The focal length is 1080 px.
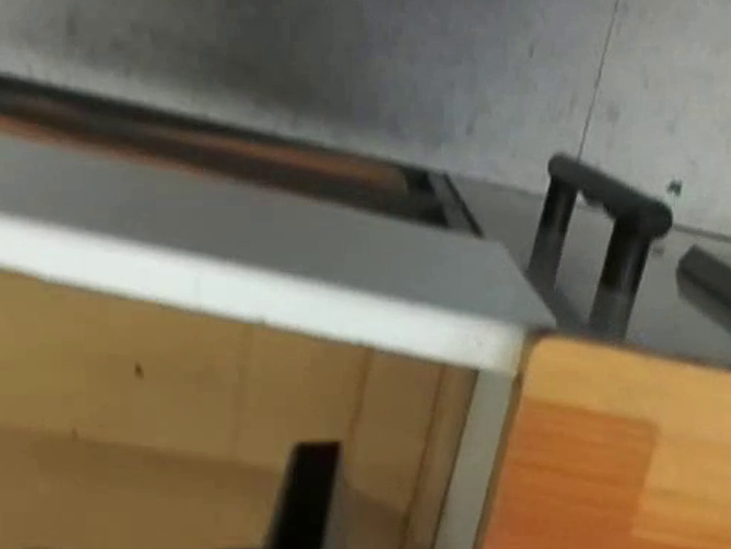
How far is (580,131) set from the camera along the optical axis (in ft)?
3.050

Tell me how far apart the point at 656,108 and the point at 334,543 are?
0.855 metres

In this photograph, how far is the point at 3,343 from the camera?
0.367 metres

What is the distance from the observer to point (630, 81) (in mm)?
927

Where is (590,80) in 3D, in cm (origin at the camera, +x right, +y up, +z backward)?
(19.3, 16.6, -92.5)

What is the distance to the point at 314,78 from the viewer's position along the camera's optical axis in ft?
3.017

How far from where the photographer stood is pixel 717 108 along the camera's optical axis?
928mm

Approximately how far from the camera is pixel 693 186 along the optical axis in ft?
3.062

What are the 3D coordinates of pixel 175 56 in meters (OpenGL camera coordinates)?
(-0.152, 0.176, -0.919)

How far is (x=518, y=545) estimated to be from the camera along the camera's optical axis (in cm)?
26.1

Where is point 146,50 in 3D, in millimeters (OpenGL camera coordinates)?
(-176, 180, -919)

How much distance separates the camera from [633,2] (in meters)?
0.918

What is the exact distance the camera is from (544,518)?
26.1cm
